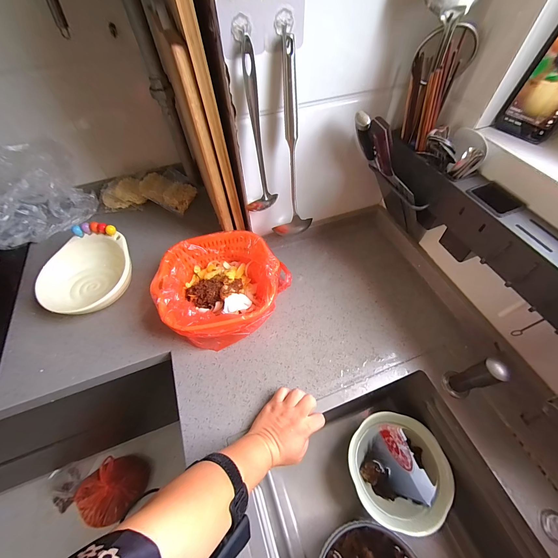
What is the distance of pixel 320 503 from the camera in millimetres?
545

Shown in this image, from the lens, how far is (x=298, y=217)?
543mm

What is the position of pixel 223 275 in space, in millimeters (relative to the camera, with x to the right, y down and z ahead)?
(-122, -8, 565)

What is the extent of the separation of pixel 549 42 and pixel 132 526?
0.707 meters

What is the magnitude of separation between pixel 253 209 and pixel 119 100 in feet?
2.640

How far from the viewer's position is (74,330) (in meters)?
0.555

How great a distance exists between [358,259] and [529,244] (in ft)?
1.124

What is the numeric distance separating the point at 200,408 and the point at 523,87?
722mm

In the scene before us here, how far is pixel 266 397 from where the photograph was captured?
0.469m

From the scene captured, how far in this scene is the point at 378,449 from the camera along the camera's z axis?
0.563m

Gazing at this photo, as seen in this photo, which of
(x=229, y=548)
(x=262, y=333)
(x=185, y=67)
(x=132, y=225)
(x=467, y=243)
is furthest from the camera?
(x=132, y=225)

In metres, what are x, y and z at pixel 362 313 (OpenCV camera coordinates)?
(0.181, 0.075, 0.561)

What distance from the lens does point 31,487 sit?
1.205 m

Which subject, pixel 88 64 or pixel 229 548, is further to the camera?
pixel 88 64

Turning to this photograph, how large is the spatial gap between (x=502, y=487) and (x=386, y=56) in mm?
705

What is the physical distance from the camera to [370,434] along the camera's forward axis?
1.900ft

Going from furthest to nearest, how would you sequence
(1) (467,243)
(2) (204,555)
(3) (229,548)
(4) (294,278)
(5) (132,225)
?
(5) (132,225) → (4) (294,278) → (1) (467,243) → (3) (229,548) → (2) (204,555)

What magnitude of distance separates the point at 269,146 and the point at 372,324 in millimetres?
407

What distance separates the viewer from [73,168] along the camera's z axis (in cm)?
77.4

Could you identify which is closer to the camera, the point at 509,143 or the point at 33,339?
the point at 509,143

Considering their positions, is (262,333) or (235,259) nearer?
(262,333)

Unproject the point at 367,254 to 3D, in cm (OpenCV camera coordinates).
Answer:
(23.2, -6.5, 67.4)

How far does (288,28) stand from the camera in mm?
346
